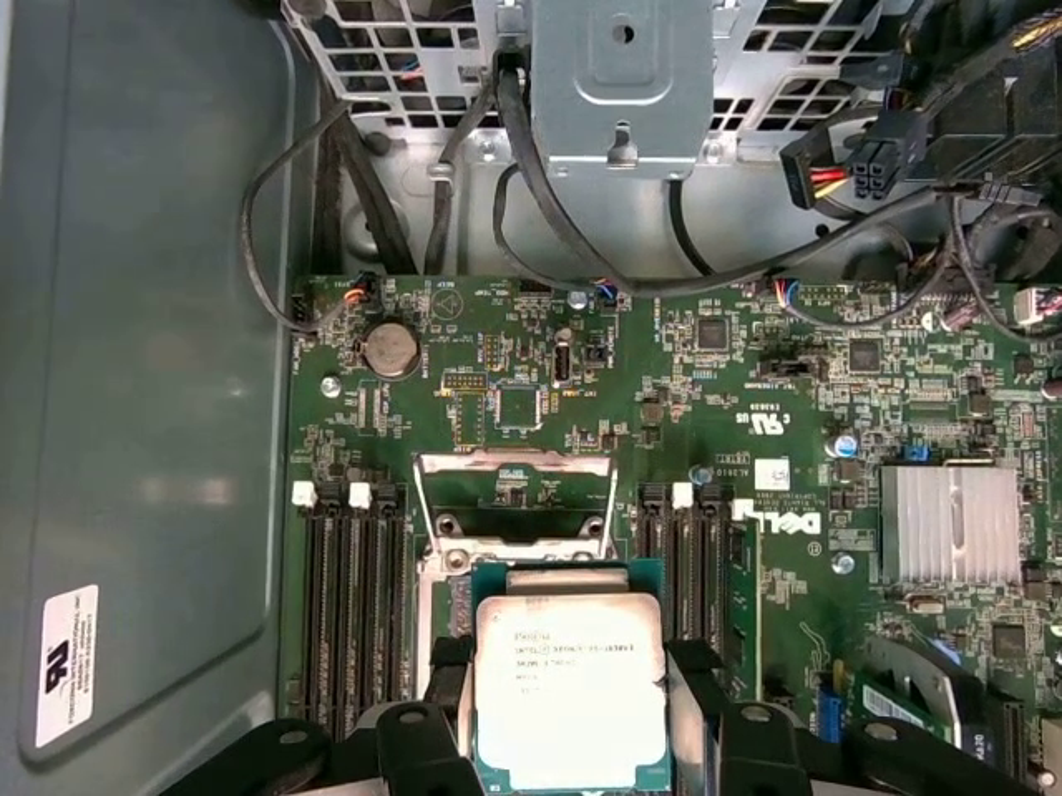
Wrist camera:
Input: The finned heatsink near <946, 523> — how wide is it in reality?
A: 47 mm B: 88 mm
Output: A: 47 mm
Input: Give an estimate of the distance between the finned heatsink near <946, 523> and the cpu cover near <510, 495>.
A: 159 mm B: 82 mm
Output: A: 159 mm
